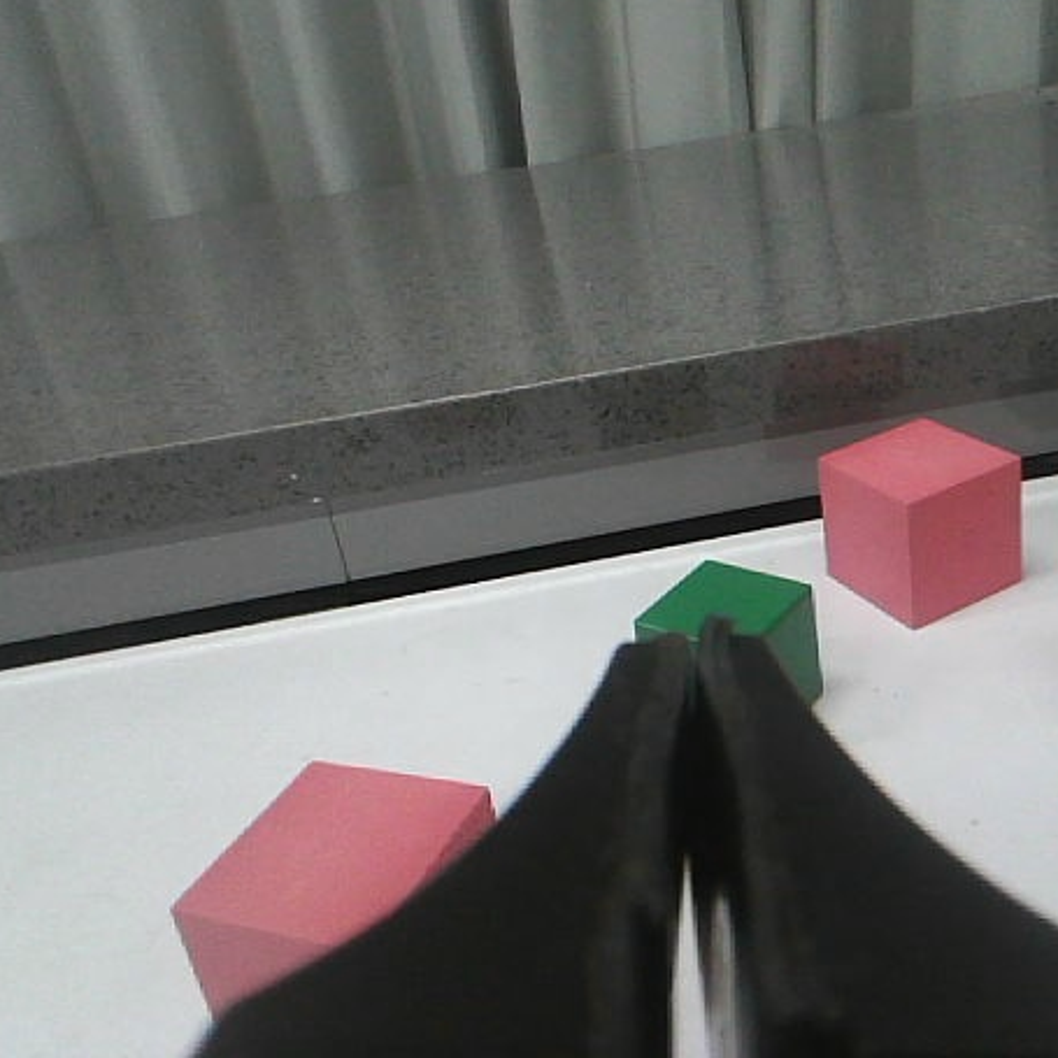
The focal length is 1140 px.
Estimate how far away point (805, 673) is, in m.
0.424
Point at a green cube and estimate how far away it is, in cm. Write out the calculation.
Pixel: (766, 605)
Edges: (669, 592), (817, 646)
Apparent span = √((817 - 669)² + (646 - 592)²) = 158 px
Physical span ≈ 5.9 cm
Distance from the camera = focal length · physical span / apparent span = 1140 · 5.9 / 158 = 42.6 cm
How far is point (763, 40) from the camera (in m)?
1.104
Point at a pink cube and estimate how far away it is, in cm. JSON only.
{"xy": [921, 501], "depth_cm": 45.0}
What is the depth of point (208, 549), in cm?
54.0
